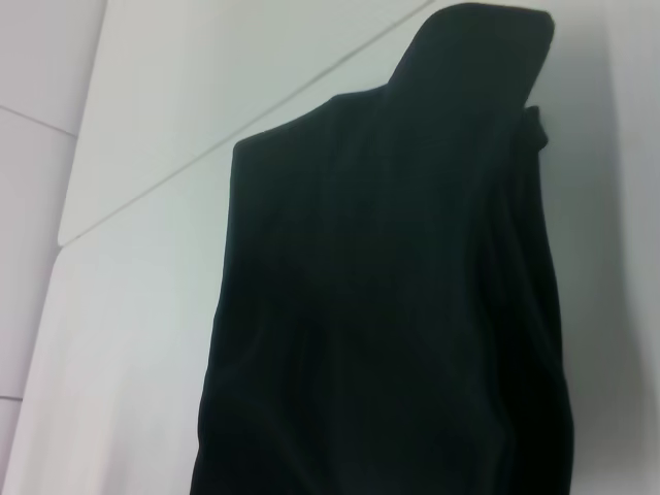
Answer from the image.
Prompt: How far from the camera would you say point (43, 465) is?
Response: approximately 702 mm

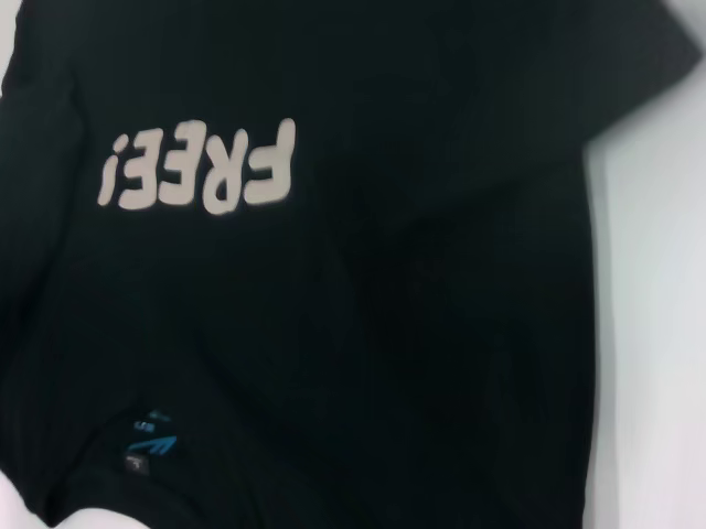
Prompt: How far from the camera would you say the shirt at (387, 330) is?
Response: approximately 310 mm

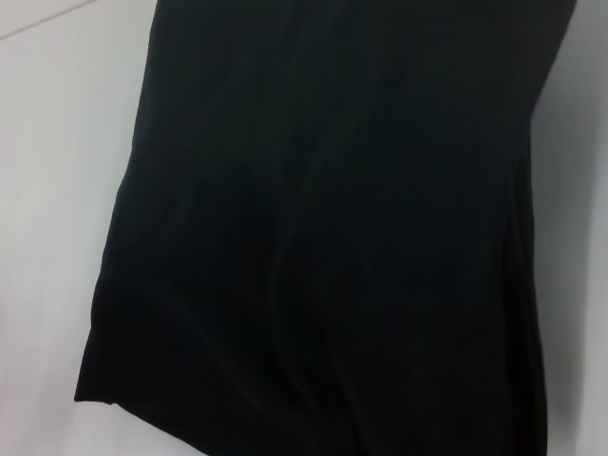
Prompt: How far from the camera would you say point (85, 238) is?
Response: approximately 421 mm

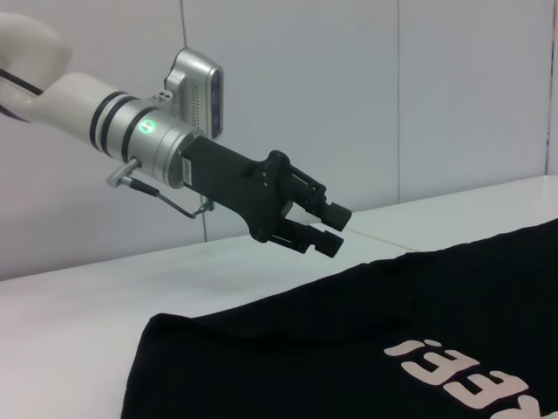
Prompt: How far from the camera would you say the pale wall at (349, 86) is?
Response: approximately 915 mm

